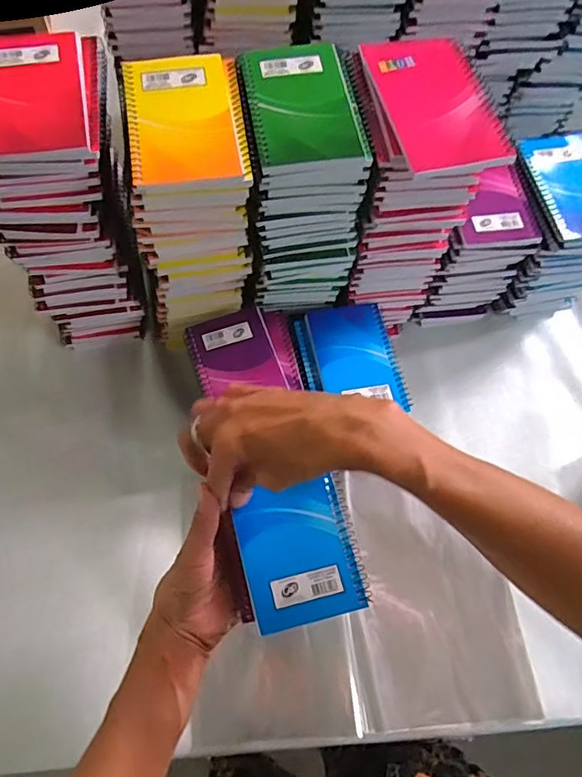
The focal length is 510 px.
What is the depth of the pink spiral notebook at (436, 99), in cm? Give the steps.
Edges: (360, 46), (513, 159)
Actual size ≈ 15.3 cm
Size in the image = √((513 - 360)² + (159 - 46)²) = 190 px
Depth = focal length · actual size / size in the image = 510 · 15.3 / 190 = 41.1 cm
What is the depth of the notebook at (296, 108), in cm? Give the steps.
Edges: (295, 45), (319, 164)
Actual size ≈ 9.7 cm
Size in the image = √((319 - 295)² + (164 - 45)²) = 121 px
Depth = focal length · actual size / size in the image = 510 · 9.7 / 121 = 40.9 cm
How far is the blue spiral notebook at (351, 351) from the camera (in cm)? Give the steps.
Edges: (293, 320), (410, 410)
Actual size ≈ 15.5 cm
Size in the image = √((410 - 293)² + (410 - 320)²) = 148 px
Depth = focal length · actual size / size in the image = 510 · 15.5 / 148 = 53.4 cm
